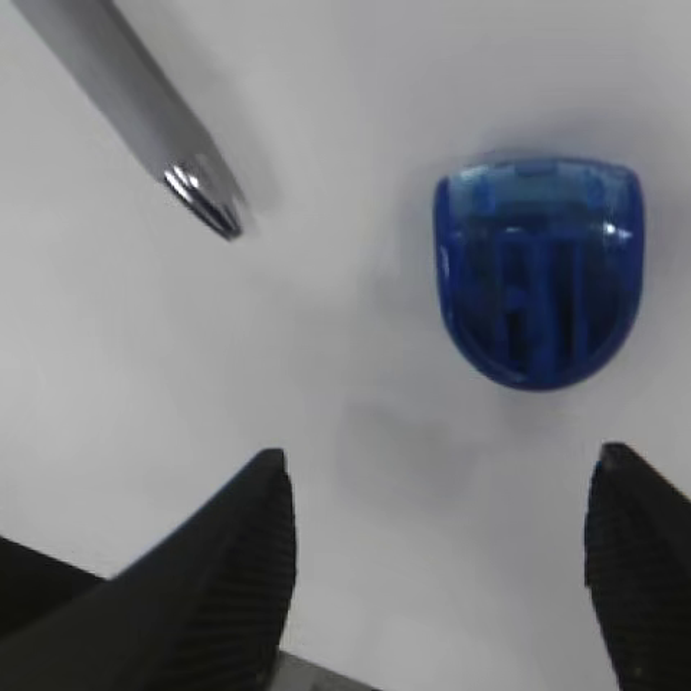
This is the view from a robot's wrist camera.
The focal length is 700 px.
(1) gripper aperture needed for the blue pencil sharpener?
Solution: 37 millimeters
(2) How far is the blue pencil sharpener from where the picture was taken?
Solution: 125 millimeters
